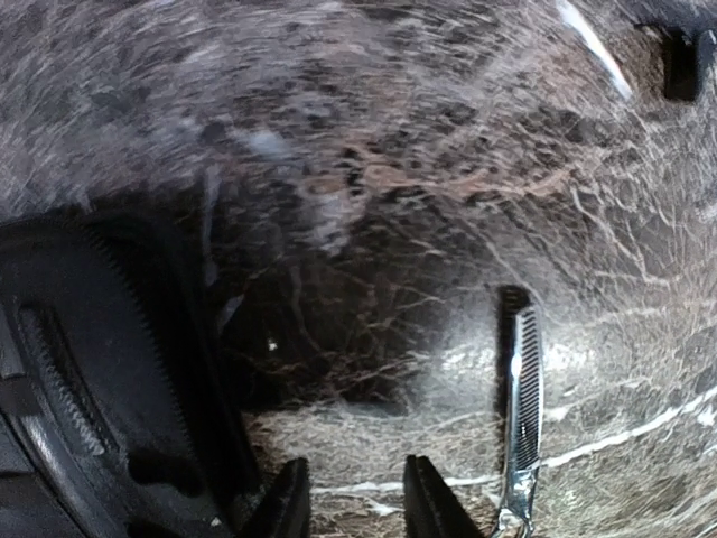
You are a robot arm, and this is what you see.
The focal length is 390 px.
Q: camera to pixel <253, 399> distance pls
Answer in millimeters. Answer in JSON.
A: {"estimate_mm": 110}
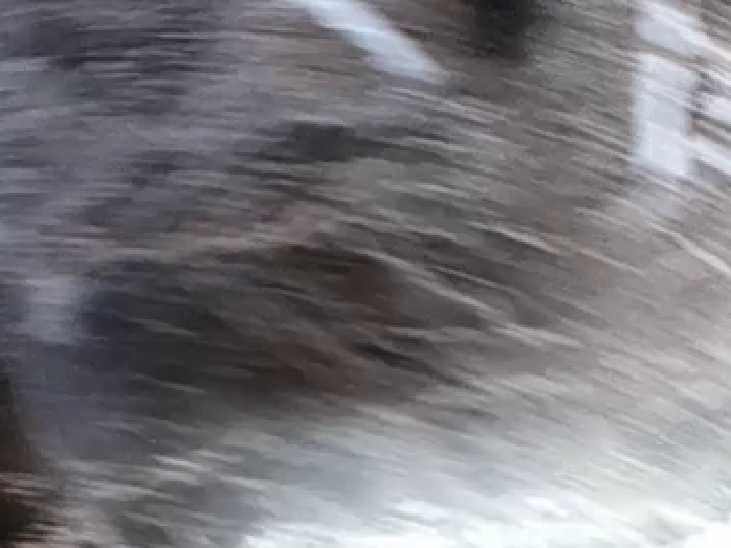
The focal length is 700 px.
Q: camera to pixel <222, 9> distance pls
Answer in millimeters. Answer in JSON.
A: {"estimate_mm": 134}
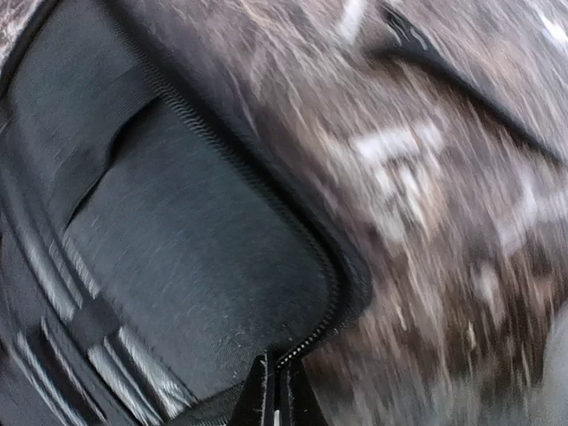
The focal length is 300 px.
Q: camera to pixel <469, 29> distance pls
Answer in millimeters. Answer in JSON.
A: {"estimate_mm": 112}
